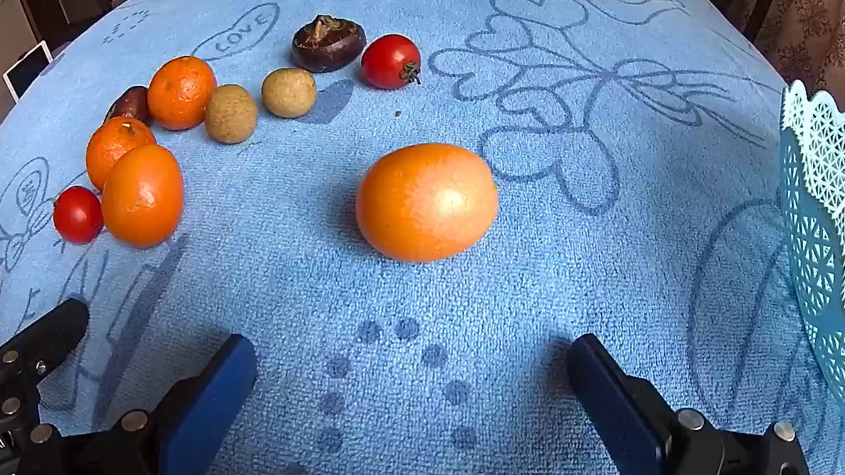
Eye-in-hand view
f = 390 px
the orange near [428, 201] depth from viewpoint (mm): 106
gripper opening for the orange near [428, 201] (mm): 42
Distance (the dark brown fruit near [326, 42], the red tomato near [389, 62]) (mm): 42
